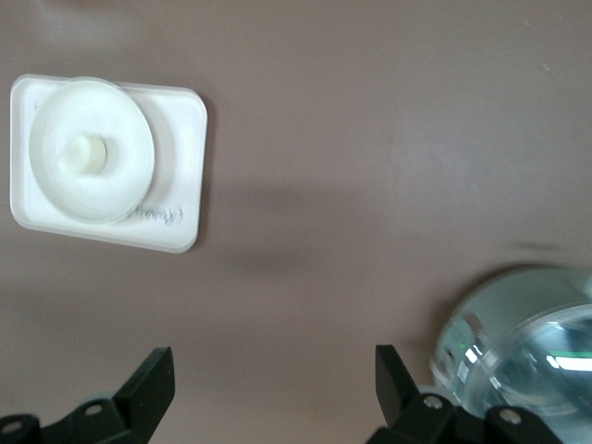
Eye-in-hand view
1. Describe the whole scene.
The camera looks down at a plain brownish-grey surface. A white item with rounded corners and a central knob sits at the upper left, and a clear, shiny rounded object is partly in view at the lower right. Two black gripper fingers reach in from the bottom edge.
2. Distance, the spot near (55,175) to the spot near (175,231)? (in centimeters) Number only.
20.7
3. Is the spot near (55,175) in excess of 23 centimetres from the lens?
Yes.
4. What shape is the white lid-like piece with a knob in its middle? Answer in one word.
Round
5. The spot near (175,231) and the spot at (493,60): which is further from the camera?
spot near (175,231)
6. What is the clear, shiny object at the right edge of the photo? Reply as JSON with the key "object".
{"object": "clear rounded glass or plastic container"}
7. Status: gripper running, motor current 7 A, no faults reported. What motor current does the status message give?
The motor current is given as 7 A.
8. Would the spot near (90,153) be farther from the viewpoint than the spot at (508,390)?
Yes.
